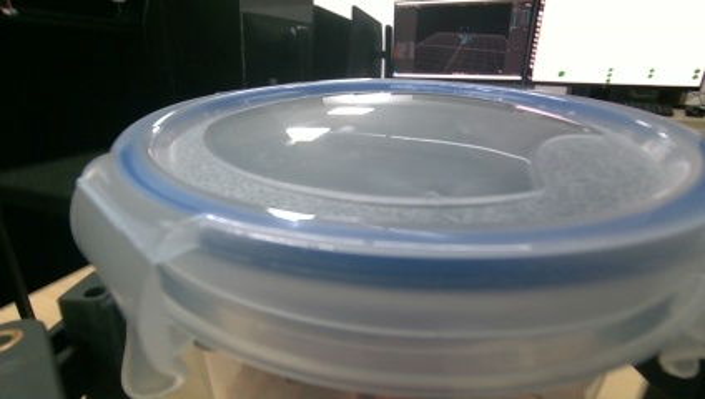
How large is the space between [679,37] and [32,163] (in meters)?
2.27

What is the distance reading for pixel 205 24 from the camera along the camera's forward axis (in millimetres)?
1507

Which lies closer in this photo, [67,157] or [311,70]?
[67,157]

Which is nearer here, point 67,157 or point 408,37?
point 67,157

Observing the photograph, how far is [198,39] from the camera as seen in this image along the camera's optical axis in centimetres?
151.0

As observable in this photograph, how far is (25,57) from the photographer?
106.9 cm

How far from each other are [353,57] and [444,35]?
41.6 centimetres

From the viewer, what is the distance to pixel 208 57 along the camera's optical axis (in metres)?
1.56

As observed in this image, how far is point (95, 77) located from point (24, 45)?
228 mm

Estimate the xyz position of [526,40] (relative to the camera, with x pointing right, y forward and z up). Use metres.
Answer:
(0.733, 1.510, 0.667)

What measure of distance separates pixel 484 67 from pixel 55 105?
1.64 meters

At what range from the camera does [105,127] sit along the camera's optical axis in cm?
134.7

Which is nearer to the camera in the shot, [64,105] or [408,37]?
[64,105]

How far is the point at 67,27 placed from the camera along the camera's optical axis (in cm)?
116.7

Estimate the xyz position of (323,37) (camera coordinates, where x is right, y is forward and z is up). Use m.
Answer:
(-0.127, 1.614, 0.724)

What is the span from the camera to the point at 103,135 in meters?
1.35

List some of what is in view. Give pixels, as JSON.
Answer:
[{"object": "translucent snap-on lid", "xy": [416, 157]}]

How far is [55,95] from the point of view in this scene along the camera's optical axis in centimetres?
116.7
